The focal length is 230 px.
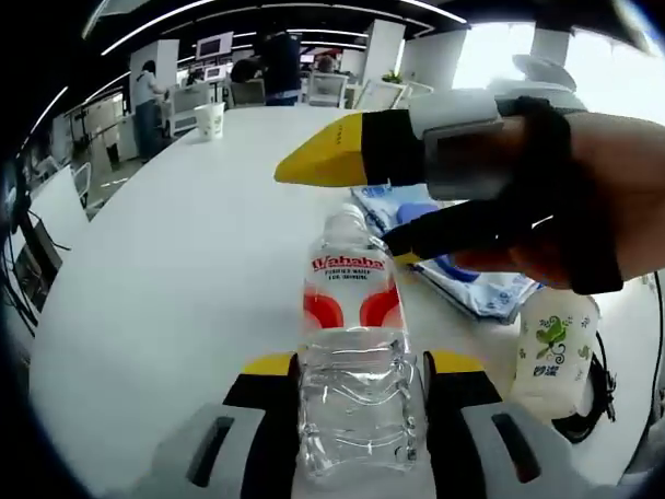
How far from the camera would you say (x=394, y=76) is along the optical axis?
8.719ft

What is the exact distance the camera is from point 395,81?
2594 mm

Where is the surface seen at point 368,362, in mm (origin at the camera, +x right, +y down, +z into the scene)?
(13, 43, 81)

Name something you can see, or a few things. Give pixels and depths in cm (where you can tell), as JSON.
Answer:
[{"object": "clear water bottle", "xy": [354, 359]}, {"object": "white table", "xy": [168, 304], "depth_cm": 14.4}, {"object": "small white bottle", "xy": [553, 354]}]

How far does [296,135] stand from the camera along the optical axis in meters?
0.451

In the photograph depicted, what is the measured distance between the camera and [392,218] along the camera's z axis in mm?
231

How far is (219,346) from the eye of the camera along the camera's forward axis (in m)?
0.129

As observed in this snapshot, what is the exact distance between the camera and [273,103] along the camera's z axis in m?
1.674

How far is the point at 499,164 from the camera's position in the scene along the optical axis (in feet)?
0.203

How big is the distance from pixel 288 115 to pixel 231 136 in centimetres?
24.7

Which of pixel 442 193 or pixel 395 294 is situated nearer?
pixel 442 193

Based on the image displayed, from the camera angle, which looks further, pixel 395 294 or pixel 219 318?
pixel 219 318

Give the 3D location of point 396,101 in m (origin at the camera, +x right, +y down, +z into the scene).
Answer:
(0.549, -1.360, 1.740)

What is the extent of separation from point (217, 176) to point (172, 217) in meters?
0.100

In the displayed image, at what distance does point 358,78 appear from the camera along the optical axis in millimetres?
3936

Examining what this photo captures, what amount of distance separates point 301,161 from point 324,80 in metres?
2.992

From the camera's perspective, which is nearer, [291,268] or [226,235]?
[291,268]
